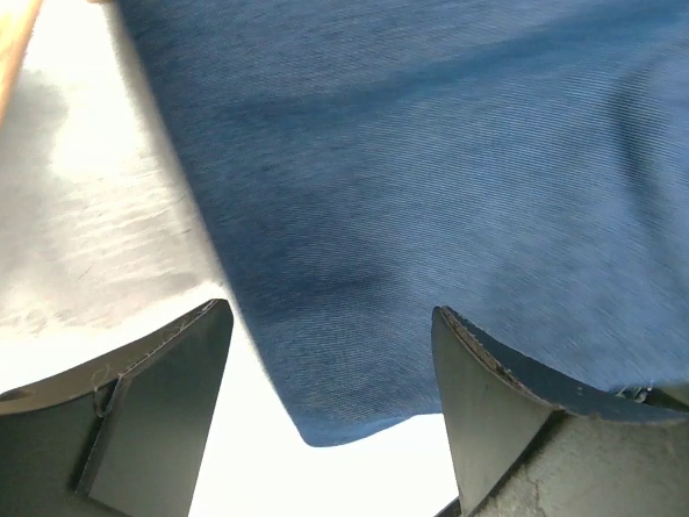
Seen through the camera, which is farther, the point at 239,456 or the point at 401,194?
the point at 239,456

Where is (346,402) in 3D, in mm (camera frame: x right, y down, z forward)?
(1, 60, 190)

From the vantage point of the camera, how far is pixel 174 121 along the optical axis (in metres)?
0.155

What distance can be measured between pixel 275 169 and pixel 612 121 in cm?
15.0

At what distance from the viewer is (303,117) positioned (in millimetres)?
162

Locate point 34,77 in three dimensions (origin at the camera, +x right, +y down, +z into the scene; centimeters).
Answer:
(-8.9, -5.2, 13.0)

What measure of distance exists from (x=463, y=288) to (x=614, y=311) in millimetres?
76

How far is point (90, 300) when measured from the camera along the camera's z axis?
0.156 metres

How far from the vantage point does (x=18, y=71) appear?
3.50 inches

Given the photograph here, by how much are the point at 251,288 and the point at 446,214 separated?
0.081 meters

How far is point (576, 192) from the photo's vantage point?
204mm

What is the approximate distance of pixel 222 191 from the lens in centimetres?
16.4

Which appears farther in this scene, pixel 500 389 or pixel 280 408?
pixel 280 408

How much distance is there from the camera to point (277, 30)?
154 mm

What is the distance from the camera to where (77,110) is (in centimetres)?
13.8

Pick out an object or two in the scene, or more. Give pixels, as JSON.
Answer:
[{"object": "trousers", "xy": [440, 152]}]

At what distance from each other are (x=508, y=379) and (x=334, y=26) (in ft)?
0.417

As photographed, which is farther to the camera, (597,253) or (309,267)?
(597,253)
